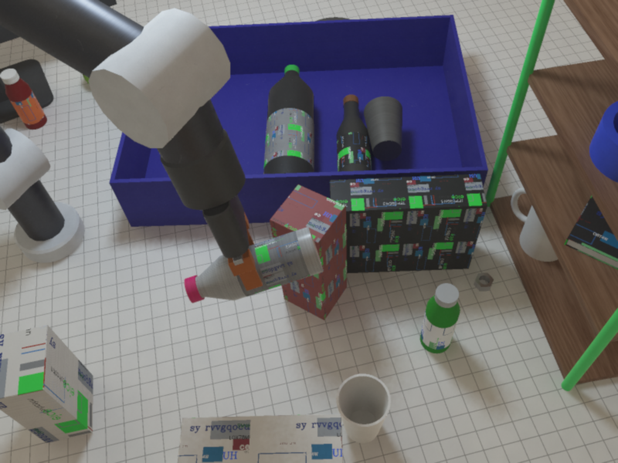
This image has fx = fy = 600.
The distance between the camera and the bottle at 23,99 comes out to 1164mm.
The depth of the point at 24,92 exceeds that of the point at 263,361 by 255mm.
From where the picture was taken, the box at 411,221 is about 869mm away.
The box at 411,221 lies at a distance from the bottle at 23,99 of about 795mm.
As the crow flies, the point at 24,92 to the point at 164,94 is 804mm.
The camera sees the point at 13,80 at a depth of 1135mm.
